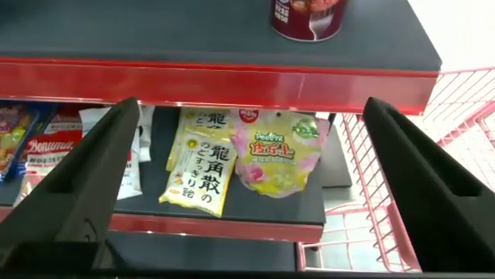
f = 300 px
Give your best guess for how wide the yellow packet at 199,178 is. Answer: 11.9cm
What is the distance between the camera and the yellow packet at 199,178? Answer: 60.7cm
